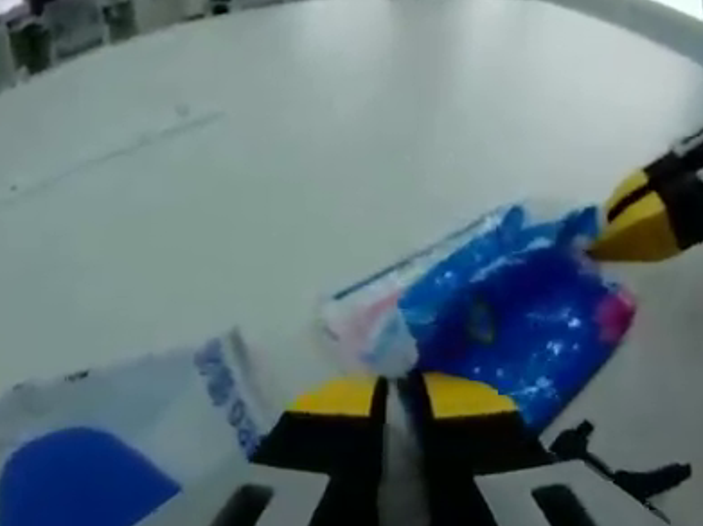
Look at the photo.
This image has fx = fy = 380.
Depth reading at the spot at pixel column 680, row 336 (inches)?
6.0 inches
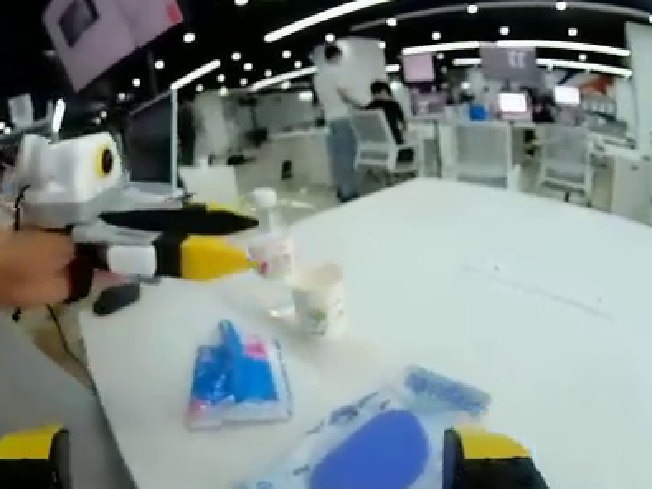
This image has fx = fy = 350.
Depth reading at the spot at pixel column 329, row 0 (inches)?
157.4 inches
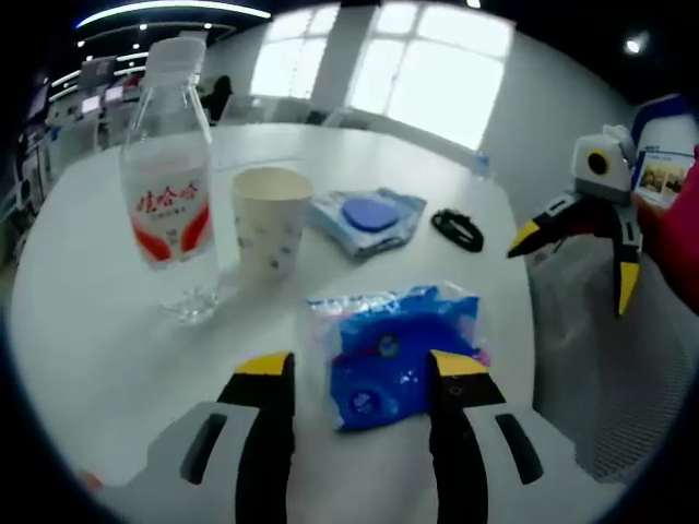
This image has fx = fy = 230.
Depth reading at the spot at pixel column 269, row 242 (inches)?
6.4 inches
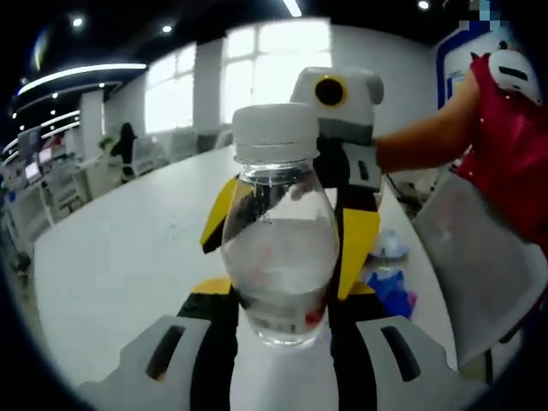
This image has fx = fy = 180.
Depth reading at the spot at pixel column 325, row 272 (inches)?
2.8 inches
